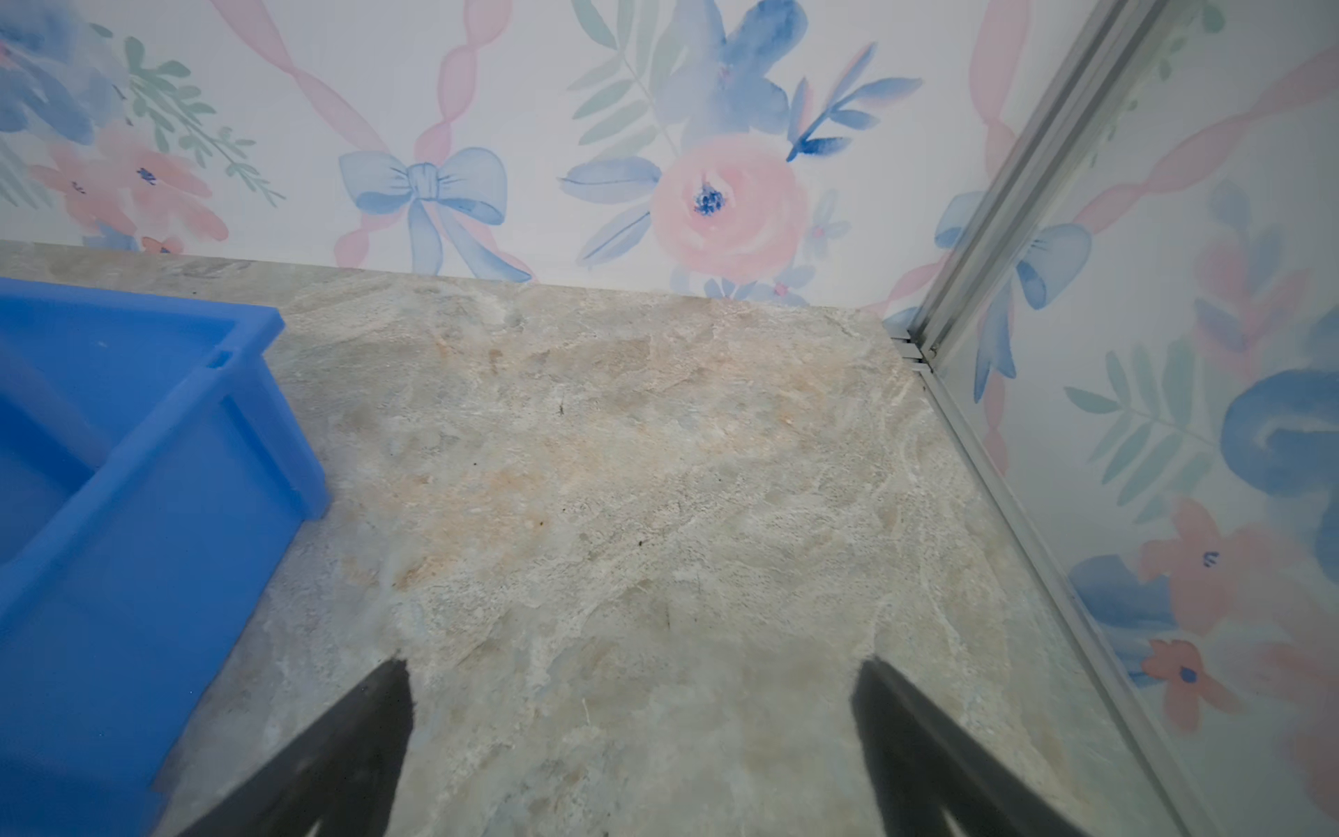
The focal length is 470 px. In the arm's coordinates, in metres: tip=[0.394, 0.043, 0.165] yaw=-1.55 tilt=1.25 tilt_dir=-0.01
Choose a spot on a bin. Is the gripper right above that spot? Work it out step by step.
Bin: pixel (144, 470)
Where the gripper would land: (598, 808)
Error right in the picture ≈ -0.169 m
Error up in the picture ≈ 0.075 m
Picture right, in the arm's axes = (cos(yaw), sin(yaw)) = (cos(-1.55), sin(-1.55)) = (0.021, -1.000)
Picture up, in the arm's axes = (-sin(yaw), cos(yaw)) = (1.000, 0.021)
Move = error right · picture right + error up · picture up = -0.169 · (0.021, -1.000) + 0.075 · (1.000, 0.021) = (0.071, 0.171) m
New position = tip + move = (0.394, 0.043) + (0.071, 0.171) = (0.465, 0.214) m
Length of the move = √(0.071² + 0.171²) = 0.185 m
Lined up (within 0.02 m)? 0.185 ≥ 0.02, so no
